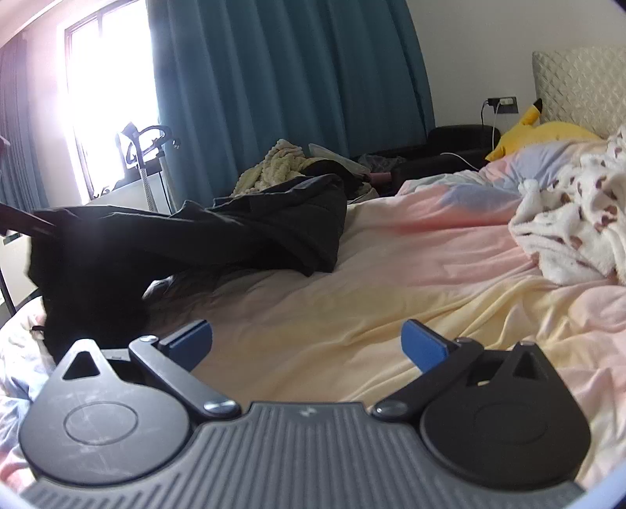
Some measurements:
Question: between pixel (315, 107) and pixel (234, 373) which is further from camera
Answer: Comparing pixel (315, 107) with pixel (234, 373), the object at greater depth is pixel (315, 107).

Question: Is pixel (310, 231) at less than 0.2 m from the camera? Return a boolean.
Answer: False

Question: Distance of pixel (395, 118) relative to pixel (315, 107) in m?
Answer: A string stretched from pixel (315, 107) to pixel (395, 118) would measure 0.52 m.

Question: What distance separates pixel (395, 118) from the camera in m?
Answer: In this image, the depth of pixel (395, 118) is roughly 1.62 m.

